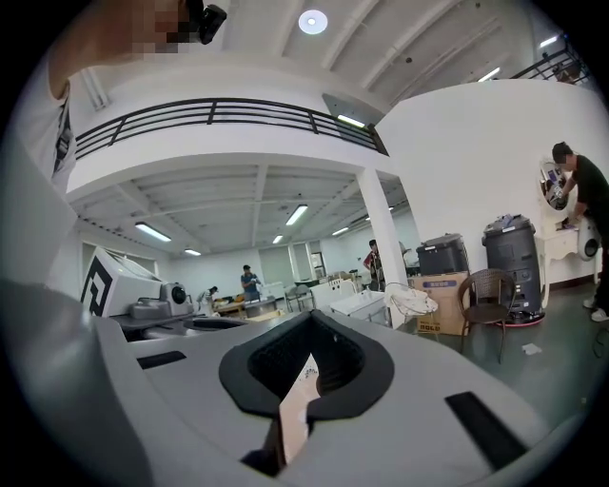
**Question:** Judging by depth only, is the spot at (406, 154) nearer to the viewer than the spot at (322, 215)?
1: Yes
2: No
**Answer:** 1

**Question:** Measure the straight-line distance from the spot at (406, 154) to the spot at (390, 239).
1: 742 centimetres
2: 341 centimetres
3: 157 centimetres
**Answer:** 3

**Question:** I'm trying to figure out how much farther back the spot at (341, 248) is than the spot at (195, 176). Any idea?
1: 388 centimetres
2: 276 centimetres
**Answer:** 1

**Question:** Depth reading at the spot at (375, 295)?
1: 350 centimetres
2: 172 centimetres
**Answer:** 2

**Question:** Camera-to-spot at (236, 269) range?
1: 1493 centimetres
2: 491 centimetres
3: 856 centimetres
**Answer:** 2

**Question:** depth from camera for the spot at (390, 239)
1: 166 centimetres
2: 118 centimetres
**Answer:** 1

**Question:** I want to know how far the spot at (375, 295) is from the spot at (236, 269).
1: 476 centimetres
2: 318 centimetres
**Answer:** 1

